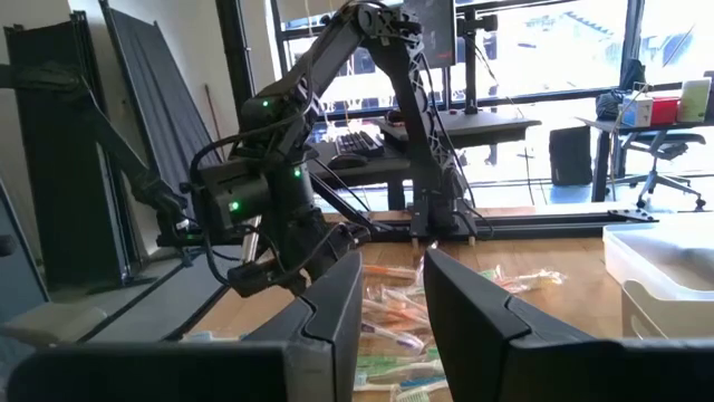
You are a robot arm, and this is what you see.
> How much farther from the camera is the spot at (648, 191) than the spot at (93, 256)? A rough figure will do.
0.4 m
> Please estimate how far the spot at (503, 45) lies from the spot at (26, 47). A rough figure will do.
3.7 m
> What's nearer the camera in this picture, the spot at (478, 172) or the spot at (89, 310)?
The spot at (89, 310)
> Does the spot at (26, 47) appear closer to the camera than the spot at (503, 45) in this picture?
Yes
